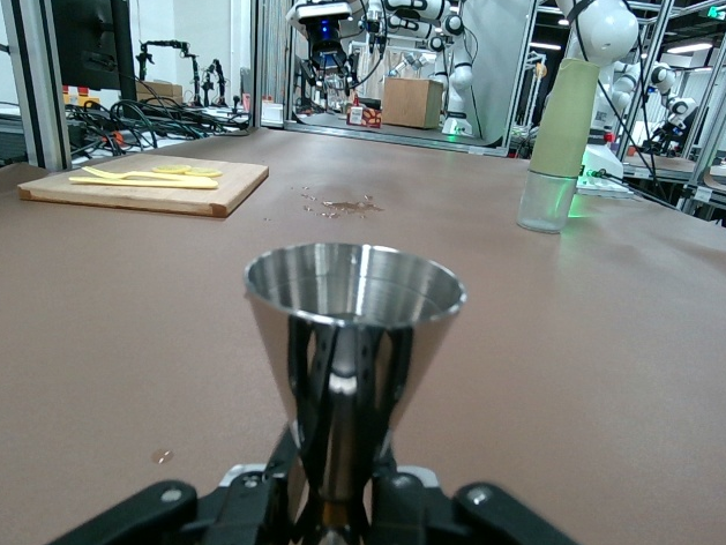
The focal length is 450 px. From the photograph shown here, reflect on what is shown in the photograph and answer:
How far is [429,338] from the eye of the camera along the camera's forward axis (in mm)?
83

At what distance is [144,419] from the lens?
21.1 cm

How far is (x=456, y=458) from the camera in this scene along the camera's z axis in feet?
0.686

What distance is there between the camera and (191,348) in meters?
0.273

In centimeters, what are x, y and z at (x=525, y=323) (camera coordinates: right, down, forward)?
(13.0, 4.1, 35.6)

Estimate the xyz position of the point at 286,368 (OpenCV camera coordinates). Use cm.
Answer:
(-1.5, 1.9, 8.6)

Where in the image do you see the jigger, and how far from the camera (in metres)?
(354, 343), 0.077 metres

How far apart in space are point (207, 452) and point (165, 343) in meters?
0.101

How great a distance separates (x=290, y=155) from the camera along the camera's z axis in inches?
44.64

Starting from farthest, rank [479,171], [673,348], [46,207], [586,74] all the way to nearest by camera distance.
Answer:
[479,171] → [586,74] → [46,207] → [673,348]

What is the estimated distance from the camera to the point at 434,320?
8.1 centimetres

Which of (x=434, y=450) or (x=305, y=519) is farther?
(x=434, y=450)

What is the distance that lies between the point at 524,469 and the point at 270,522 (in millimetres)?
141

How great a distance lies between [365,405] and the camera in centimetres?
8.7

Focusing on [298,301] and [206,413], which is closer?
[298,301]

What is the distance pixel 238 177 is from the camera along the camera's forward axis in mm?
708

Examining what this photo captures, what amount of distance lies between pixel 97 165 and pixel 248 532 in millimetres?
731

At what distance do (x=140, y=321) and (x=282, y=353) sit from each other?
25.0 centimetres
